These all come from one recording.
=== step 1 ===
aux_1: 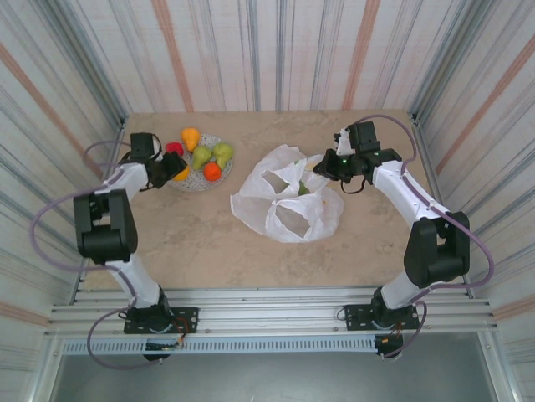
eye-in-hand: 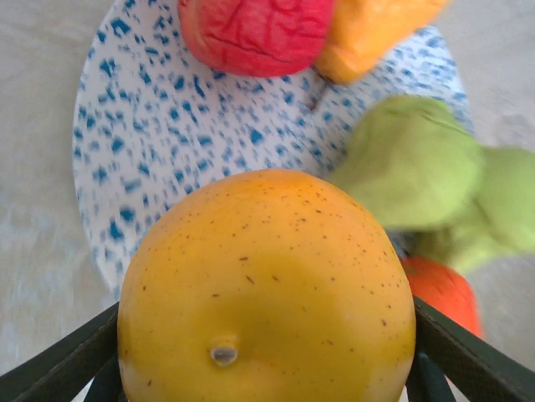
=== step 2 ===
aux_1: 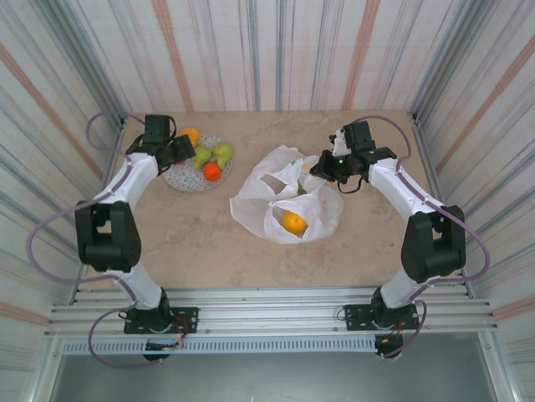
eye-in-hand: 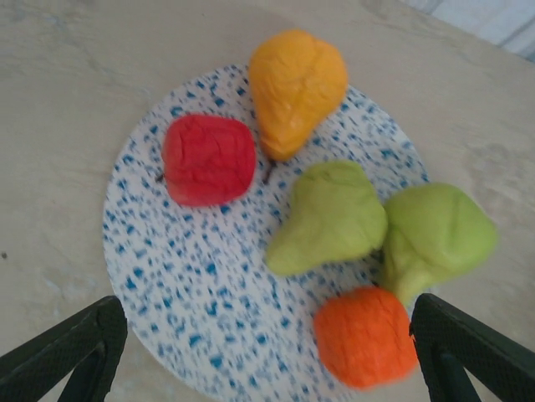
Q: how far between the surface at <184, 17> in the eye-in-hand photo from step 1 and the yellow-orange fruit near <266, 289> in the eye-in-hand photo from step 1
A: approx. 0.116 m
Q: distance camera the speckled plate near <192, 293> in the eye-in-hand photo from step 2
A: approx. 0.219 m
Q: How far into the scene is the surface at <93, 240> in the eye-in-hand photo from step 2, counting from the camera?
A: approx. 0.219 m
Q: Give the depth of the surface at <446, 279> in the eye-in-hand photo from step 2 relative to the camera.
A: approx. 0.210 m
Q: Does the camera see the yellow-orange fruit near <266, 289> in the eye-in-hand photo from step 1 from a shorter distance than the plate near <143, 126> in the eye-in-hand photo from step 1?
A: yes
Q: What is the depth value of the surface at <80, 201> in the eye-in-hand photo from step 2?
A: approx. 0.223 m
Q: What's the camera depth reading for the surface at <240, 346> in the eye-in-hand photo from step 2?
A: approx. 0.217 m
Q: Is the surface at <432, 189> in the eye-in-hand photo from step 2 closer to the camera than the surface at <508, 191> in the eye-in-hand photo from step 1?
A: no
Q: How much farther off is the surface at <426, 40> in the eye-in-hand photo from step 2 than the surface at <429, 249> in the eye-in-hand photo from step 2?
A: approx. 0.125 m
